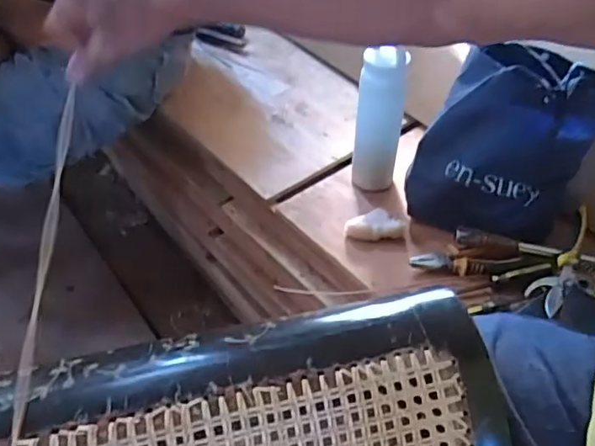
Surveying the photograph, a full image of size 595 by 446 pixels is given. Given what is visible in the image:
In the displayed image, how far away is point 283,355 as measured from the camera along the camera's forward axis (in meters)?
0.419

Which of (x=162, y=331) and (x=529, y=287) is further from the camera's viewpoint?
(x=162, y=331)

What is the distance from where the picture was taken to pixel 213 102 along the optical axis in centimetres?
101.1

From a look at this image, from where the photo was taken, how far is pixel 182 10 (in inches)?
17.57

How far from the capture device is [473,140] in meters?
0.675

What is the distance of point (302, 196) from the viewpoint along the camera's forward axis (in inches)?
32.50

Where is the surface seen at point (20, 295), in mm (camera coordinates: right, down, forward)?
(-548, 144, 1079)

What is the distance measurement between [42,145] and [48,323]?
0.325 meters

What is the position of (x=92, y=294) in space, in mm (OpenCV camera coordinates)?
(-398, 140, 1049)

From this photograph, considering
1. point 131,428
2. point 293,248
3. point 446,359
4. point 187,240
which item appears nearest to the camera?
point 131,428

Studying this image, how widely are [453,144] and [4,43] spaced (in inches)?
29.04

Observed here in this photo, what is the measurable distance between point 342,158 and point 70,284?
0.587 meters

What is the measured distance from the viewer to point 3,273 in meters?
1.111

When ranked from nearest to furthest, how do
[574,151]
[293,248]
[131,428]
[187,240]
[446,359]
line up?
[131,428]
[446,359]
[574,151]
[293,248]
[187,240]

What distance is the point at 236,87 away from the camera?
104.2 cm

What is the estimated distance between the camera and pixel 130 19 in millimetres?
464

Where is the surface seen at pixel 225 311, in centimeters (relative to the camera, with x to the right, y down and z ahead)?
(-14.2, 17.6, 105.9)

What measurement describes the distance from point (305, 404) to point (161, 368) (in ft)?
0.370

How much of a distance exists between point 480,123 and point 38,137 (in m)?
0.680

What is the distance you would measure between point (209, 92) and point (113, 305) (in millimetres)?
449

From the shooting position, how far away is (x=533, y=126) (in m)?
0.639

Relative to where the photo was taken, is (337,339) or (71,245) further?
(71,245)

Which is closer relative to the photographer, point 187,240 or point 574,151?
point 574,151
